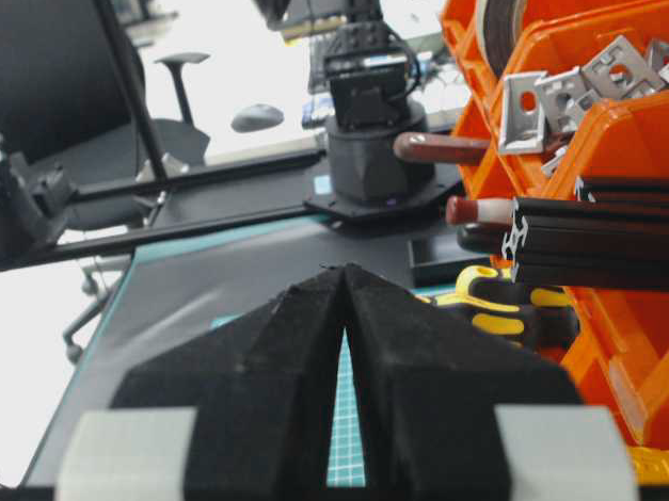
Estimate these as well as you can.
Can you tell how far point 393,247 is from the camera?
713 mm or so.
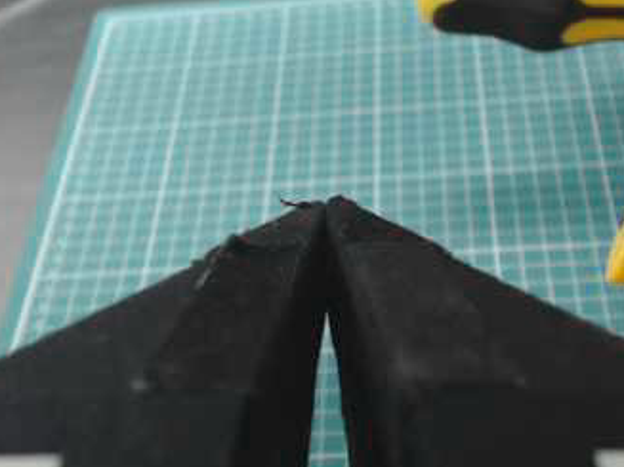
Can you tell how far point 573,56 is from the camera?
583 mm or so.
